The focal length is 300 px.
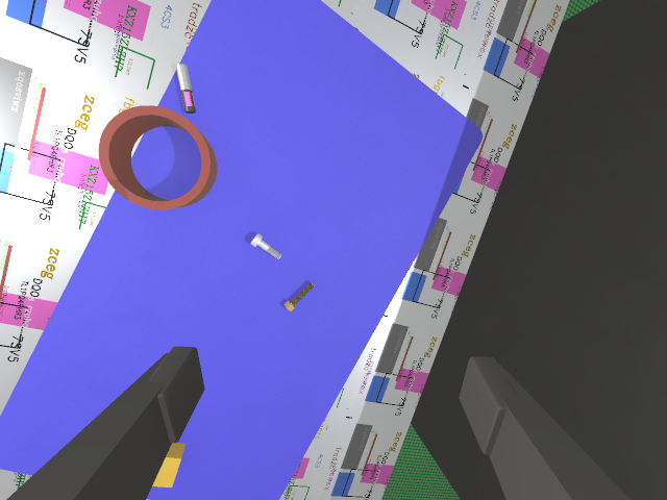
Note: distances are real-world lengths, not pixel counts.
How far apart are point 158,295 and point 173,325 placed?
3.9cm

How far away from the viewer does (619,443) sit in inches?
15.87

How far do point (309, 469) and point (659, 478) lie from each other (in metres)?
0.43

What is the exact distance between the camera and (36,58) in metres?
0.28

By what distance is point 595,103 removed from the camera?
566 mm

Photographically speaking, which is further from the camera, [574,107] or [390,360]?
[574,107]

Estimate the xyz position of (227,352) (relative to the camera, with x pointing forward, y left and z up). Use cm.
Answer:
(37.0, 13.0, -12.6)

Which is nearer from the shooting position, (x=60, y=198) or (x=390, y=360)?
(x=60, y=198)

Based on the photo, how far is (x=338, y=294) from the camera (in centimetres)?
39.1

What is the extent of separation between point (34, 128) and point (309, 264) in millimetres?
301

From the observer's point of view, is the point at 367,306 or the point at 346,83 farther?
the point at 367,306

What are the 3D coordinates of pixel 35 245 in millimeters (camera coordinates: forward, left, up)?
(305, 301, 5)

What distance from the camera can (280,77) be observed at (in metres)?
0.33

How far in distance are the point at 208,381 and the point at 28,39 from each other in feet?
1.28

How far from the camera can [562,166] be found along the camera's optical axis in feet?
1.95

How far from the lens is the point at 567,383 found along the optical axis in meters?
0.48

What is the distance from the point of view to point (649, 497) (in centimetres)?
36.4
